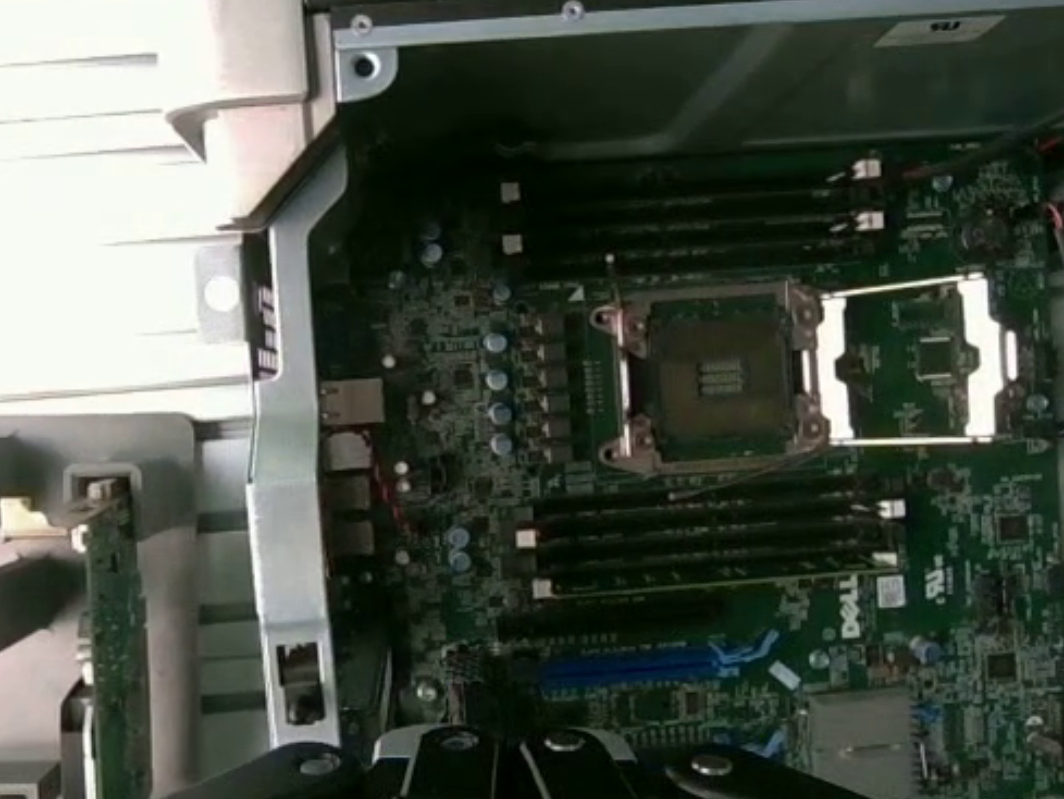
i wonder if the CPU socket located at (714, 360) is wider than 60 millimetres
Yes.

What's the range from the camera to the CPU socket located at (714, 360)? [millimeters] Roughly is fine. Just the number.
350

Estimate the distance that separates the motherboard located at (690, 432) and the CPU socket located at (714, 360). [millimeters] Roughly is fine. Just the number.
31

